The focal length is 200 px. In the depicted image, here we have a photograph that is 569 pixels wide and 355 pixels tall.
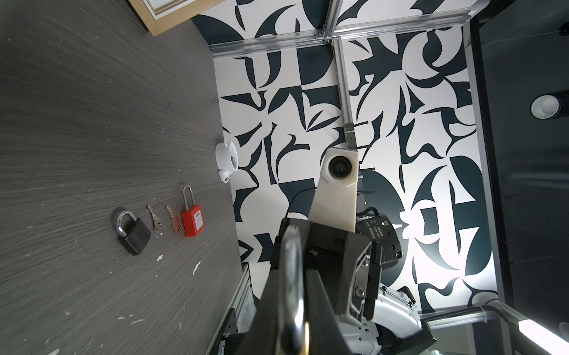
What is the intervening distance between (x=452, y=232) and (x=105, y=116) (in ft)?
3.29

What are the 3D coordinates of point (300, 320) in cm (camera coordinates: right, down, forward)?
(0.3, 4.9, 6.9)

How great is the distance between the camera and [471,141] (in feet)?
2.43

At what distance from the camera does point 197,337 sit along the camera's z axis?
1.171 ft

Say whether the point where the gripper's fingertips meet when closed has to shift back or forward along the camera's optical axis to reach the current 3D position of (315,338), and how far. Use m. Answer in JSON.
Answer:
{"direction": "back", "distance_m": 0.036}

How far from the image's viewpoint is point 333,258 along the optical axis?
0.19 metres

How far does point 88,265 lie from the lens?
7.60 inches

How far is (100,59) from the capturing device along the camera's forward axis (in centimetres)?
23.6

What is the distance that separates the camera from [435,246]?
2.433 ft

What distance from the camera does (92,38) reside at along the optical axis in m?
0.23

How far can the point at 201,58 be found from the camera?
564 mm

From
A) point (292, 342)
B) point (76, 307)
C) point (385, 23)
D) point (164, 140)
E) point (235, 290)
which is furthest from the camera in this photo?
point (385, 23)

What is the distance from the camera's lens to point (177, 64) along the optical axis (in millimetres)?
418

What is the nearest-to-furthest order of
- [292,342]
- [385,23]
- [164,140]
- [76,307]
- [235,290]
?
1. [292,342]
2. [76,307]
3. [164,140]
4. [235,290]
5. [385,23]

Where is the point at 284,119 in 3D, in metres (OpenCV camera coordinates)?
(-0.026, -0.177, 0.738)

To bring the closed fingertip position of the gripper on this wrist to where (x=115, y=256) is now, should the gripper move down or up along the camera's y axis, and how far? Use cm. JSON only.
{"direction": "down", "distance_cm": 4.0}

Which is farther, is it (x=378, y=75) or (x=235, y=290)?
(x=378, y=75)

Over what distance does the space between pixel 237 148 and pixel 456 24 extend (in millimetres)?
924

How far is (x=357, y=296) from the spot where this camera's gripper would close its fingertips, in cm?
9.2

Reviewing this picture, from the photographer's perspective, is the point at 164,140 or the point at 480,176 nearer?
the point at 164,140

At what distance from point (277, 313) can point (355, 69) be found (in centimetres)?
81.3

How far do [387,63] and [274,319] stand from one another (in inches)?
34.20

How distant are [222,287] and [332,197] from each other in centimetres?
43.5

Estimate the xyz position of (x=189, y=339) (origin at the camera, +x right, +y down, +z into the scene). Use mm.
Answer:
(-172, 266, 332)

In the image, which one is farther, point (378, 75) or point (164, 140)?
point (378, 75)

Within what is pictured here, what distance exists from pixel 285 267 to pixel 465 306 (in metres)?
1.03

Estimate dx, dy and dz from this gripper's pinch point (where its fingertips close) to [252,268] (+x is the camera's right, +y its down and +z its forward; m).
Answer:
(-0.144, 0.294, 0.647)
